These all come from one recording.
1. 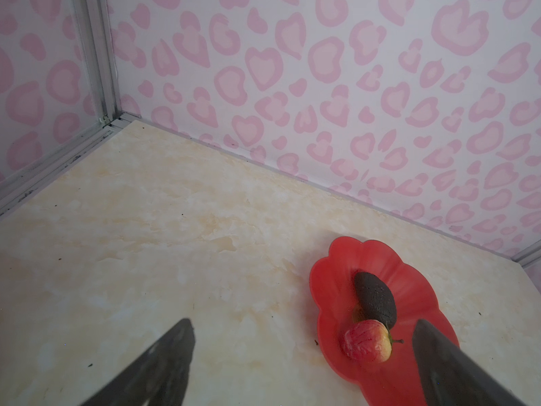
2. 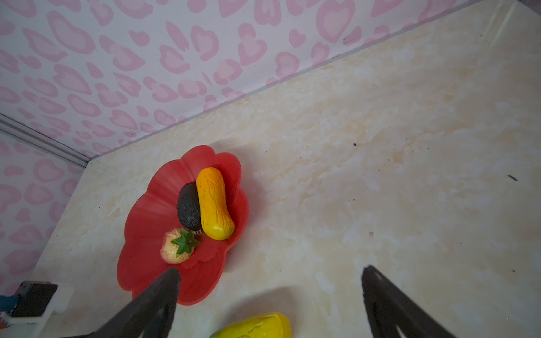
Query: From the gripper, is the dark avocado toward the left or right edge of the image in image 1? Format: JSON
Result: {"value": "right"}
